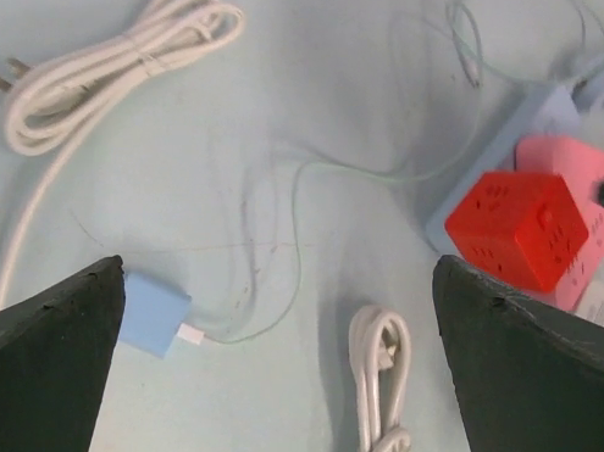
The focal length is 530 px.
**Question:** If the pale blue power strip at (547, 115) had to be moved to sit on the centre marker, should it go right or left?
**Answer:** left

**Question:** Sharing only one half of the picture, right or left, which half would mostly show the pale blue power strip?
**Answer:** right

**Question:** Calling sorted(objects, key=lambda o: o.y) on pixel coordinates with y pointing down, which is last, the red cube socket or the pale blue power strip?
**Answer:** the red cube socket

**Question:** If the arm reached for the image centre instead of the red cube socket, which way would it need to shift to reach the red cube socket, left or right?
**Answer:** right

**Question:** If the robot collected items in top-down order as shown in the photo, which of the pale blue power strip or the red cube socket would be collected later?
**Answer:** the red cube socket

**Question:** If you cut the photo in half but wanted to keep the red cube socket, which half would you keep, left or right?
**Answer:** right

